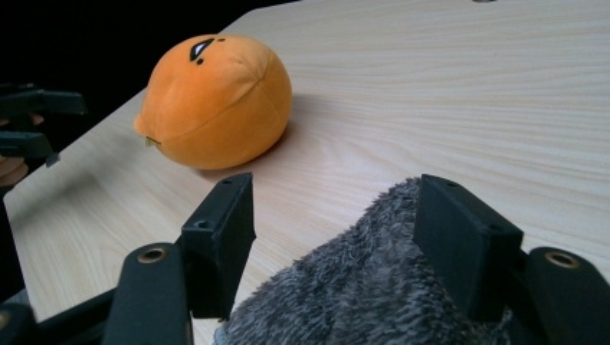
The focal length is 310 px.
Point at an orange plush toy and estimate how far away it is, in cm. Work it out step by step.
Location: (212, 117)
Edges: (151, 77), (285, 126)
Size in the image = sqrt((285 - 151)**2 + (126 - 77)**2) = 143 px
Real size ~ 11.5 cm
Distance = focal length * real size / size in the image = 310 * 11.5 / 143 = 24.9 cm
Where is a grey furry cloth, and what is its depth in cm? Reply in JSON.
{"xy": [358, 293], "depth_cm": 12.0}
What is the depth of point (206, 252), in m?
0.070
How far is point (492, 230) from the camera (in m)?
0.064
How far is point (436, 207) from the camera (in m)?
0.084
